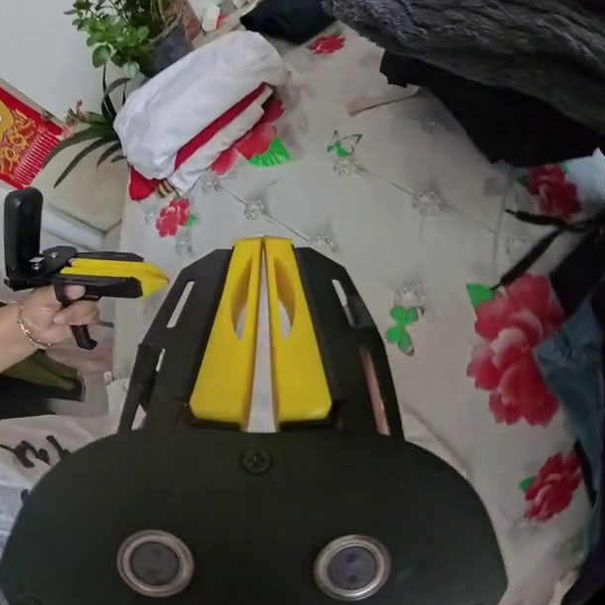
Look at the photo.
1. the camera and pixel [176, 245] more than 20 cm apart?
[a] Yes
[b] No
a
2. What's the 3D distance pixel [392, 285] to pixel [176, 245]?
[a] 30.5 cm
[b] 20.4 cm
a
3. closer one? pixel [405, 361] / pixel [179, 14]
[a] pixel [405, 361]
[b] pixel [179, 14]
a
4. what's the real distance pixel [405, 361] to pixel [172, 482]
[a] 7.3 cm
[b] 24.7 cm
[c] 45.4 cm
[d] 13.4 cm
b
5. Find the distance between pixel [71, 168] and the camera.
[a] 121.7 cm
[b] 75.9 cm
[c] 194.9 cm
b
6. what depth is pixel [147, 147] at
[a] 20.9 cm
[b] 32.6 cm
b
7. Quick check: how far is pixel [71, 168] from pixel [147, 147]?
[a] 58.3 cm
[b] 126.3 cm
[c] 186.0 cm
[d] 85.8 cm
d
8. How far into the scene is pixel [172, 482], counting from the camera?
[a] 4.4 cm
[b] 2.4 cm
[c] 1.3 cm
a
